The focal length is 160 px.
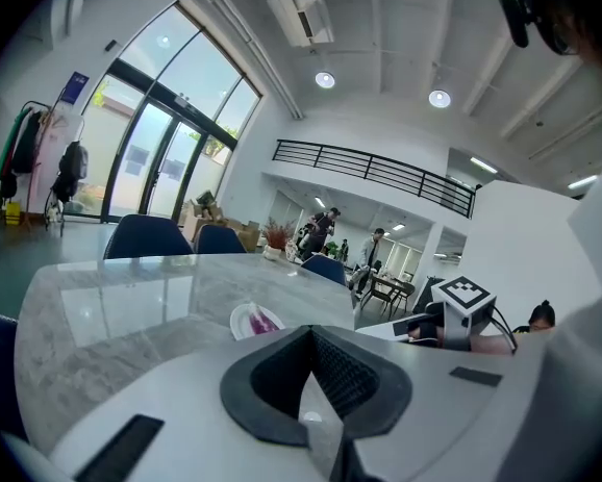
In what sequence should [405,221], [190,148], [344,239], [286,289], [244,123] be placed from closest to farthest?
[286,289] < [190,148] < [244,123] < [405,221] < [344,239]

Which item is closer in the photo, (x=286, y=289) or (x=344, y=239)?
(x=286, y=289)

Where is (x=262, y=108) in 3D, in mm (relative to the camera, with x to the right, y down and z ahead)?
(-1142, -3901, 3860)

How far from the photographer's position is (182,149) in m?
2.757

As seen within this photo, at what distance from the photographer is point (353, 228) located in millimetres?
7342

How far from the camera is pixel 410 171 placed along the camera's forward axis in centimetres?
354.0

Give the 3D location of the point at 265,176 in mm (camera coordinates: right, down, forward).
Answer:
(-1211, -2176, 5079)

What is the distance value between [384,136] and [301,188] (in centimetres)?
333.1

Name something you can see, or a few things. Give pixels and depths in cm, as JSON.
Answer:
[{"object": "plate", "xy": [244, 321], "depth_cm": 34.5}, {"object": "eggplant", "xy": [267, 321], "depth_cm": 31.1}]

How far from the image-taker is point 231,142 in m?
3.763

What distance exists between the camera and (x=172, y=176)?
110.05 inches

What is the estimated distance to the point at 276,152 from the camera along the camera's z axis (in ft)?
16.308

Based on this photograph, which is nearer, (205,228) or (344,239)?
(205,228)

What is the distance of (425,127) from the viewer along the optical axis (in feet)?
10.928

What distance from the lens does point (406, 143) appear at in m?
3.581

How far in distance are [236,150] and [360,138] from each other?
352.8 centimetres

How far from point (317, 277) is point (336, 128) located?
16.699ft

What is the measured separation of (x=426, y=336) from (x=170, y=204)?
4.277 m
